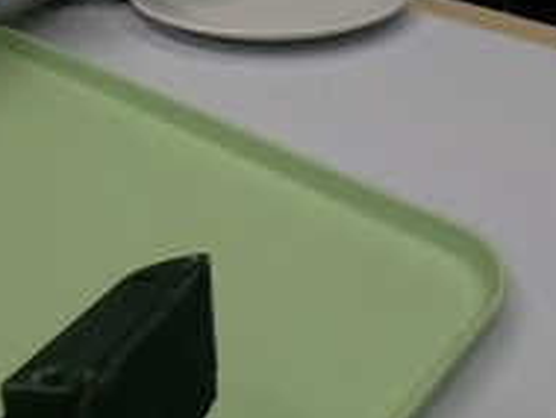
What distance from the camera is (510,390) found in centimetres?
20.5

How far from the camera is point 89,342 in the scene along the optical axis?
7.6cm

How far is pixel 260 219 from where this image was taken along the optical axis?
11.06 inches

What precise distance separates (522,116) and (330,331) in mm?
195

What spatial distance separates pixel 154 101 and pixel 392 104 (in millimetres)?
129

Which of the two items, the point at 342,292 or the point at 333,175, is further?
the point at 333,175

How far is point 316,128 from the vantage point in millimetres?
350

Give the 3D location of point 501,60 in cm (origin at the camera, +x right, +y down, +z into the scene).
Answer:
(14.6, -9.8, 40.5)

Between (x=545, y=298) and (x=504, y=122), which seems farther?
(x=504, y=122)

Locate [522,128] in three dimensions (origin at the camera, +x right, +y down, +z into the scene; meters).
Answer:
(0.135, -0.045, 0.338)

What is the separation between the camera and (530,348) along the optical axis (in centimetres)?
21.7

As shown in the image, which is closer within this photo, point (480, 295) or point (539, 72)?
point (480, 295)

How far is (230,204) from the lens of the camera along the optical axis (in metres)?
0.291

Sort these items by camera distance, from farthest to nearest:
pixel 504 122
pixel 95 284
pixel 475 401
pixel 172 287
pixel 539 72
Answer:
pixel 539 72
pixel 504 122
pixel 95 284
pixel 475 401
pixel 172 287

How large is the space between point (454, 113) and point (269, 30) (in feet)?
0.451

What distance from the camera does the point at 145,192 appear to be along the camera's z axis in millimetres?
302

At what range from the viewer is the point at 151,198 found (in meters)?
0.298

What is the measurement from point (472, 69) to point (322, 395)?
266 millimetres

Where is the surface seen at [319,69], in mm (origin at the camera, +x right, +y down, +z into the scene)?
(27, -87, 405)

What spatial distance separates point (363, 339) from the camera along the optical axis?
0.222 metres

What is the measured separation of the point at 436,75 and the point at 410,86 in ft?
0.077

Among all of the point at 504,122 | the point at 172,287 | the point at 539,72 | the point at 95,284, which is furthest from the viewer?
the point at 539,72

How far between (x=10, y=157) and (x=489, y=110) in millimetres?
249
